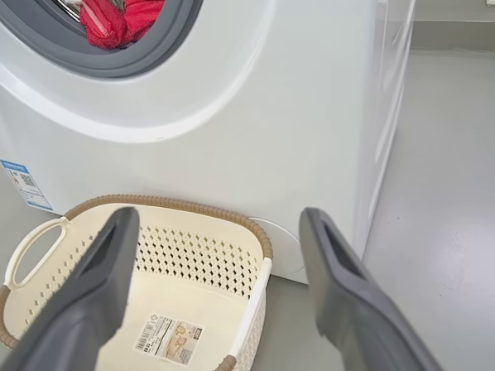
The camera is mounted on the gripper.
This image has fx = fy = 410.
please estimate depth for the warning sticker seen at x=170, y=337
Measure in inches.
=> Approx. 19.6 inches.
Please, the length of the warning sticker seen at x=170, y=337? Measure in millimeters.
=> Approx. 71 millimeters.
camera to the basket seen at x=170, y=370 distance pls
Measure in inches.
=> Approx. 18.3 inches.
